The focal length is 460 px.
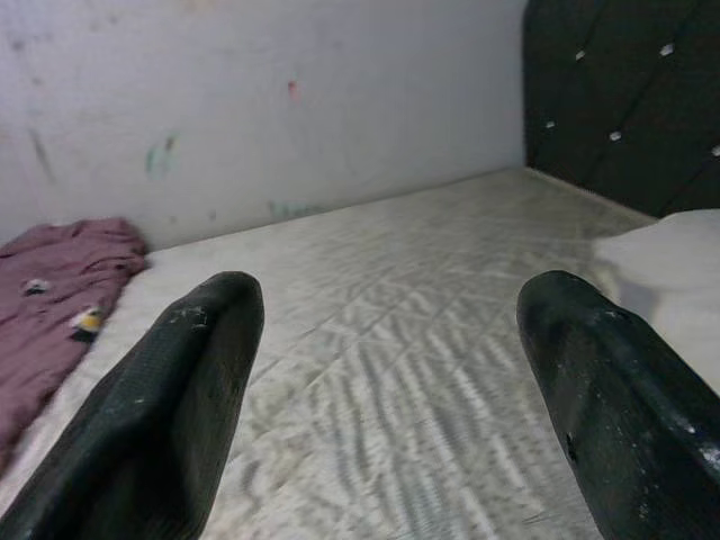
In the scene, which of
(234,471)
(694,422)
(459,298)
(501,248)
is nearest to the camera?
(694,422)

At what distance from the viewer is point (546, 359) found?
0.090 m

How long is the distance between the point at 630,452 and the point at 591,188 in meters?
1.282

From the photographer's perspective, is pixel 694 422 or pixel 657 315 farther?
pixel 657 315

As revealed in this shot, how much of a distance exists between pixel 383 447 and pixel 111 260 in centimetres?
97.2

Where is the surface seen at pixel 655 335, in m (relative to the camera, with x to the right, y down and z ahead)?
(0.045, 0.010, 0.070)

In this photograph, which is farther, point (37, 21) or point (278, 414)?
point (37, 21)

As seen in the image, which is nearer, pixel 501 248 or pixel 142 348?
pixel 142 348

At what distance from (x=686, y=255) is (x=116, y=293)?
1170 millimetres

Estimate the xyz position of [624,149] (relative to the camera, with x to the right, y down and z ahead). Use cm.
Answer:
(59.5, -27.4, 104.0)

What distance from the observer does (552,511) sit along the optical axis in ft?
1.561

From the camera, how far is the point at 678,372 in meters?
0.062

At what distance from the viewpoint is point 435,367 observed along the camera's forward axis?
708 millimetres

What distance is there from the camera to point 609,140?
1087mm

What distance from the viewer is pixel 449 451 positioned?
0.564 metres

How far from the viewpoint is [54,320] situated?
1.024 m

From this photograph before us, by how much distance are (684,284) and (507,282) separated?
35.3cm

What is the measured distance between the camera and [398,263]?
1.040 metres

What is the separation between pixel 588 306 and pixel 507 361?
2.143 ft

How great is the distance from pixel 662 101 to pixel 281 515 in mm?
1005

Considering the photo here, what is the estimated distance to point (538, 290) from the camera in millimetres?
94

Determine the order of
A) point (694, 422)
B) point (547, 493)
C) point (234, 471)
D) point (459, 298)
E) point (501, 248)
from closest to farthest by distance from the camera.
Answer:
point (694, 422), point (547, 493), point (234, 471), point (459, 298), point (501, 248)

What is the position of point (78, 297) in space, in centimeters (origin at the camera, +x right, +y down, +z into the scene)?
(-67.8, 6.6, 109.6)
